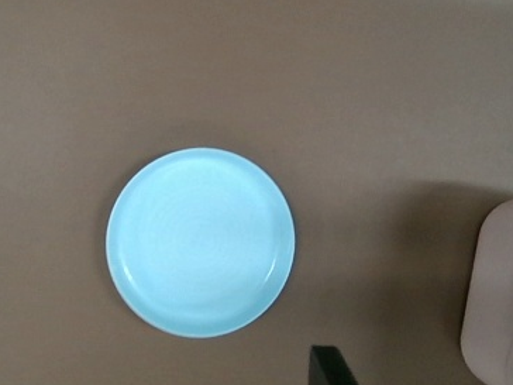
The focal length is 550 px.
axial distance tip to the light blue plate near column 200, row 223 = 38.5 centimetres.
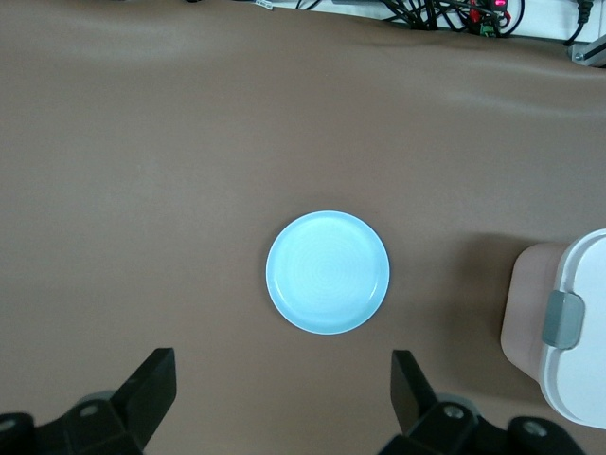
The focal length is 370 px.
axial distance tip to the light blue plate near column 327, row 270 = 39.8 centimetres.
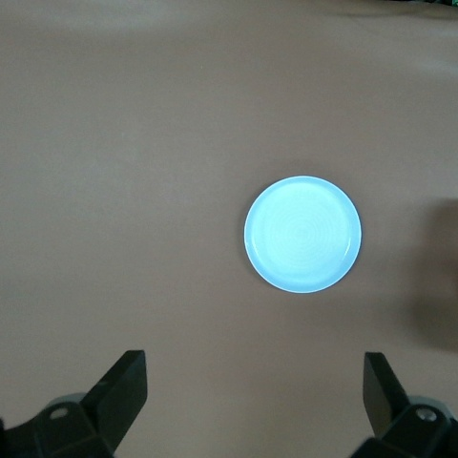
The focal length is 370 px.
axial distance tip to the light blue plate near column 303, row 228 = 44.0 centimetres.
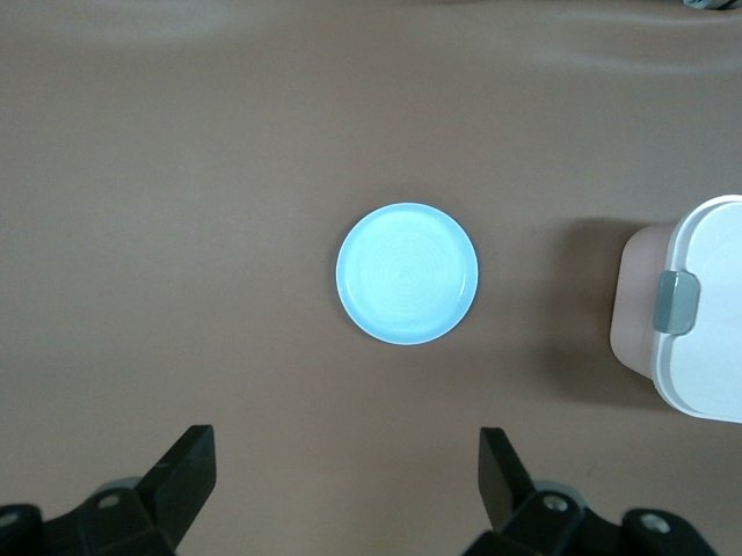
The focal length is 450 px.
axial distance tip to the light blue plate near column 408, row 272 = 44.1 centimetres.
